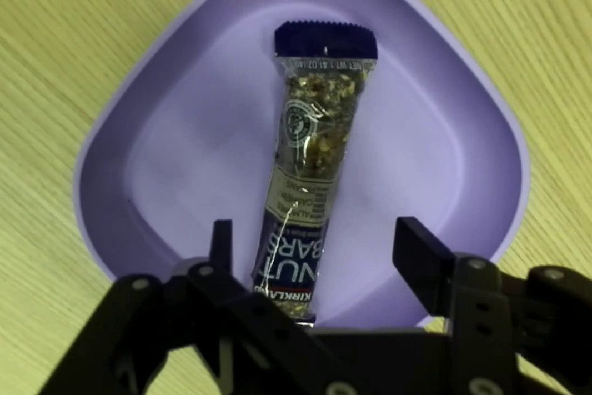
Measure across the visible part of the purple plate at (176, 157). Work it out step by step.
Actual span: about 19.9 cm
Opposite edges: (76, 164), (528, 164)
Span in pixels = 528 - 76 = 452 px
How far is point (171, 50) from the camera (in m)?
0.179
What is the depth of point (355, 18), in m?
0.187
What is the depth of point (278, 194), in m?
0.197
